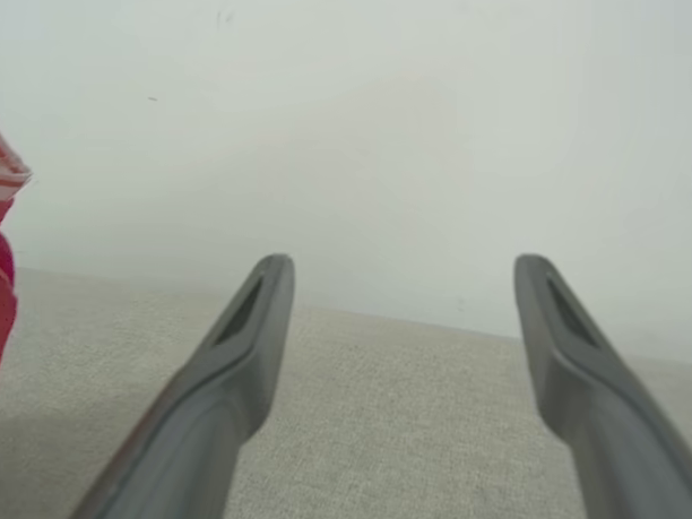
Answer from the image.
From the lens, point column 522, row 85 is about 516 millimeters away.
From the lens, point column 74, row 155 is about 730 millimeters away.
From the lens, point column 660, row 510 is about 60 millimeters away.
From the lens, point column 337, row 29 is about 558 millimeters away.
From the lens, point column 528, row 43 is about 501 millimeters away.
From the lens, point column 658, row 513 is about 60 millimeters away.
